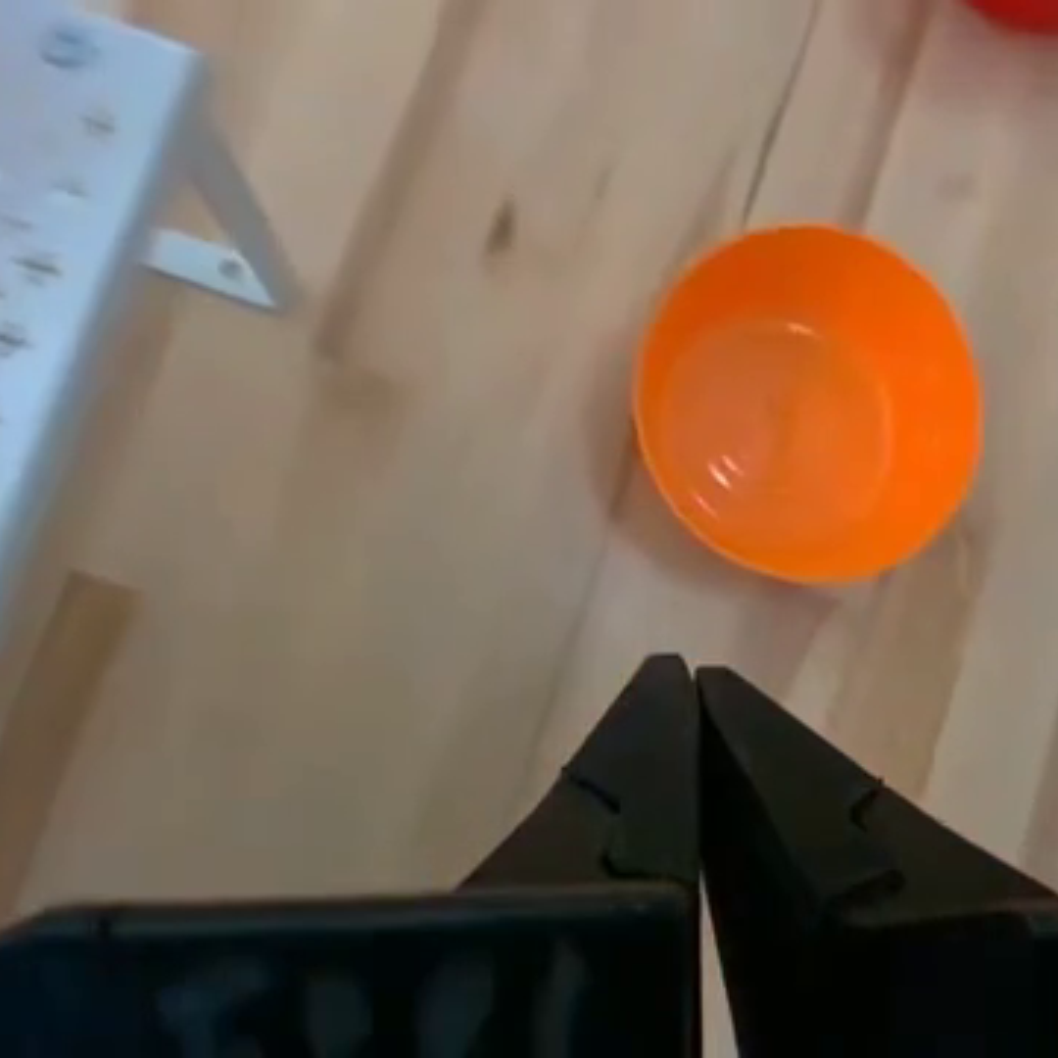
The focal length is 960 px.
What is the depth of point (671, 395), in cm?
34.6
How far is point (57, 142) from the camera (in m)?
0.192
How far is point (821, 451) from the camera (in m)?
0.354
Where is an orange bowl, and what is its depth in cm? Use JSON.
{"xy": [806, 383], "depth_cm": 35.5}
